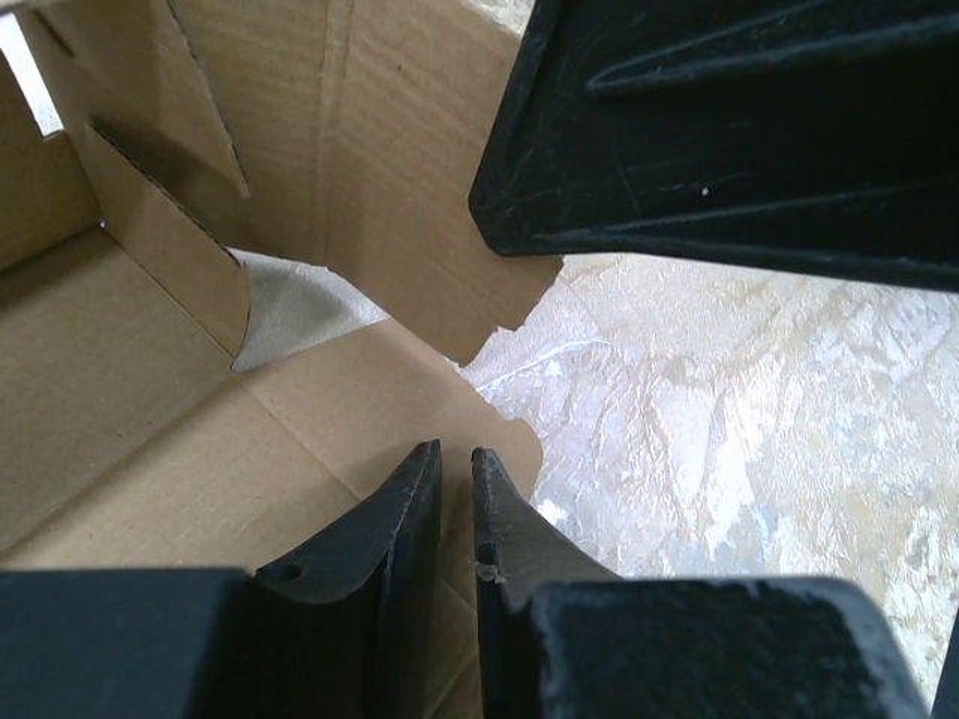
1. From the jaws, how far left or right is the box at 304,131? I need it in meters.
Just about 0.027 m to the left.
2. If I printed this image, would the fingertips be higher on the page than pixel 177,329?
No.
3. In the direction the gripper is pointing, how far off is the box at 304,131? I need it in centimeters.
2.6 cm ahead.
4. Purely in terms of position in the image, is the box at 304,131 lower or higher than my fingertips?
In the image, the box at 304,131 appears higher than the fingertips.
